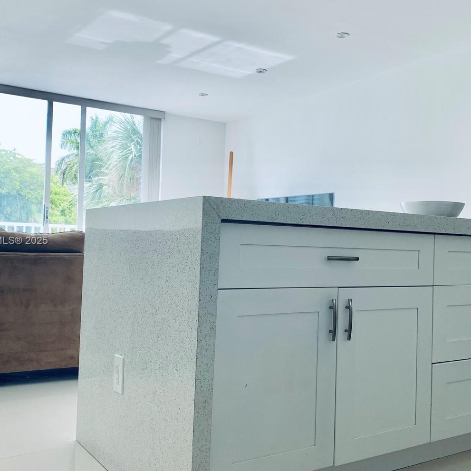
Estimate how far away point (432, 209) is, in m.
2.507
